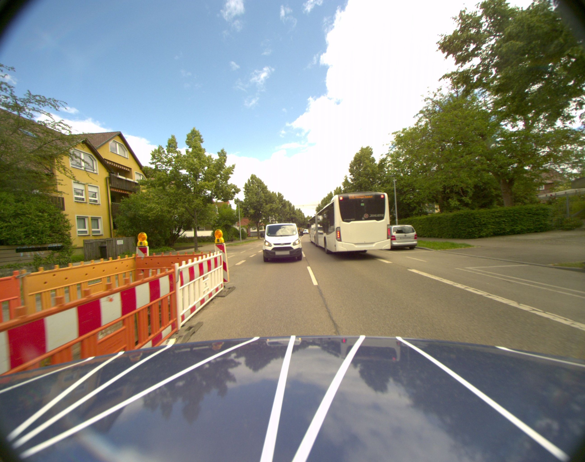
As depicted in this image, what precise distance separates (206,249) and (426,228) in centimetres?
2247

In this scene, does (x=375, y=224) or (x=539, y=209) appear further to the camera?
(x=539, y=209)

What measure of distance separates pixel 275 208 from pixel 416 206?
2292 centimetres

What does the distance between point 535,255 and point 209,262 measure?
1249 cm

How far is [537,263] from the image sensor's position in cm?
720

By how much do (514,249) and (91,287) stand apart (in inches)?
624

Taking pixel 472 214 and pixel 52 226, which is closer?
pixel 52 226

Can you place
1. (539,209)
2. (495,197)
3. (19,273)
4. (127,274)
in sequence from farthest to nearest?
(495,197), (539,209), (19,273), (127,274)

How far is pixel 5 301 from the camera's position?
2.96m

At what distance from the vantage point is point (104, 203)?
18.9 meters

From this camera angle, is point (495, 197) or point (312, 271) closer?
point (312, 271)

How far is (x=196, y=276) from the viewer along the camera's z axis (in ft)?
12.6

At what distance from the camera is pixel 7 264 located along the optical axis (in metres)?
7.89

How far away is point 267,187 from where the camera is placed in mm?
40320

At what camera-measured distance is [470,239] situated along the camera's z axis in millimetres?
15524

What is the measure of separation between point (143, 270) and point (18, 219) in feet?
28.0

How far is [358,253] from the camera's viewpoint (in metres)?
8.35

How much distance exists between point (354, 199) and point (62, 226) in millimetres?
13806

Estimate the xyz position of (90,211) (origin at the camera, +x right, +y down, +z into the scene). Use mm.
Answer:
(-17374, -1871, 17530)

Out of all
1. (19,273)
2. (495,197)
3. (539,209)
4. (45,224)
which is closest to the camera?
(19,273)

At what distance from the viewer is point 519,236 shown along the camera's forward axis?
1424cm

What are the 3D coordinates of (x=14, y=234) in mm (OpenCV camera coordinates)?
(-11101, 62, 8172)

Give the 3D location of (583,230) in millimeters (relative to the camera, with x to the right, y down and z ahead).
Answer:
(18448, -161, 13097)
